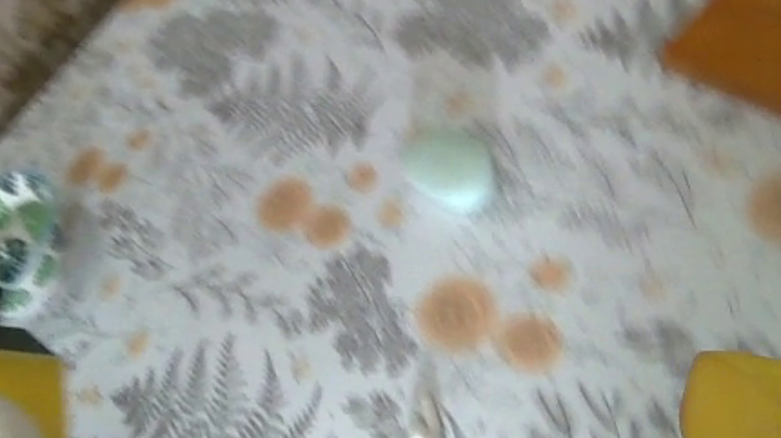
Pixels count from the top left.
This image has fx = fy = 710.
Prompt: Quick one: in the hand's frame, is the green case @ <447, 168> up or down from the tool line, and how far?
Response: Shift 4.9 inches down.

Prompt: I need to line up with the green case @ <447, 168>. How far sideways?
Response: From here, 2.9 inches right.

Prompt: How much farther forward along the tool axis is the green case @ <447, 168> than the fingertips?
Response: Roughly 11.3 inches ahead of the tips.

